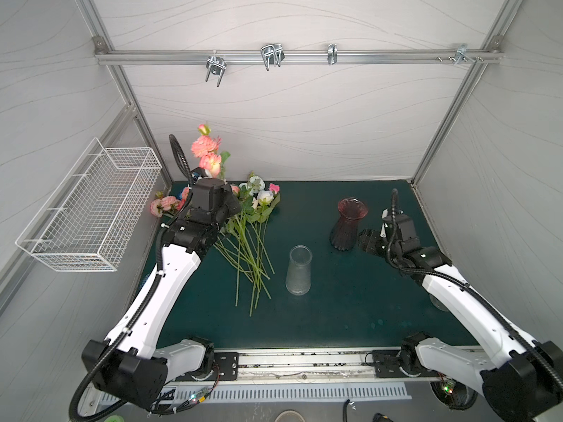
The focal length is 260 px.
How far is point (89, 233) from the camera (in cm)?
67.5
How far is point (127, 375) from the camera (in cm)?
36.6
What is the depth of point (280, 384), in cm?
72.6
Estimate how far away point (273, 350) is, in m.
0.782
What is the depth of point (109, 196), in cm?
75.8
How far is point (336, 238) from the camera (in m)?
0.973
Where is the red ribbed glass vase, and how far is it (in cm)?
(345, 239), 95.0 cm
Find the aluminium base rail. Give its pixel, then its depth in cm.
(281, 365), 76.4 cm
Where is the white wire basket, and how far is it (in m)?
(86, 222), 0.695 m
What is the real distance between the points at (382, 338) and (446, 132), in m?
0.829
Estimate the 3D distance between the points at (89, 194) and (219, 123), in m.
0.537
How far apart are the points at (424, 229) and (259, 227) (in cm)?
68.9
